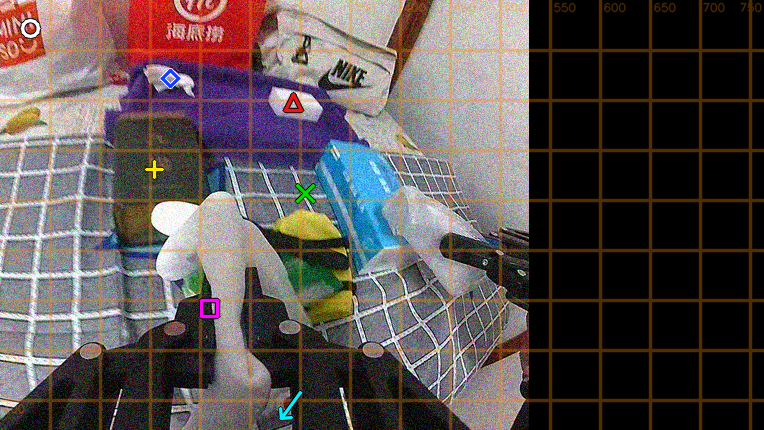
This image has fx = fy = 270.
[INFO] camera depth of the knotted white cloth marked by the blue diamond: 36.3 cm
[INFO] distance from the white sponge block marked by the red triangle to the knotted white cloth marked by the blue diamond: 19.9 cm
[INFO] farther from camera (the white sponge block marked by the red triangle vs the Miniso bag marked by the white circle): the white sponge block
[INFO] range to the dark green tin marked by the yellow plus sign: 20.2 cm
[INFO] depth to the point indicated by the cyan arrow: 17.0 cm
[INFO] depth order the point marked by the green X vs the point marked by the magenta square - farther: the point marked by the green X
